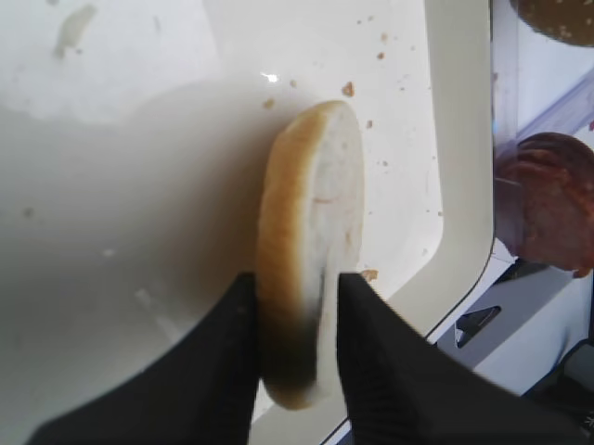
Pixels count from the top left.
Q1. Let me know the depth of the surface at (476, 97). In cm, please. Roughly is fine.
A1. 20

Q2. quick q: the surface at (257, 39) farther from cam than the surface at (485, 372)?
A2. No.

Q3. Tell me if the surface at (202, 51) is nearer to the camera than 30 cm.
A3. Yes.

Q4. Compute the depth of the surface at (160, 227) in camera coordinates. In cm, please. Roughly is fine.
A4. 14

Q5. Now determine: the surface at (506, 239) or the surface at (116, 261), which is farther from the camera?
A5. surface at (506, 239)

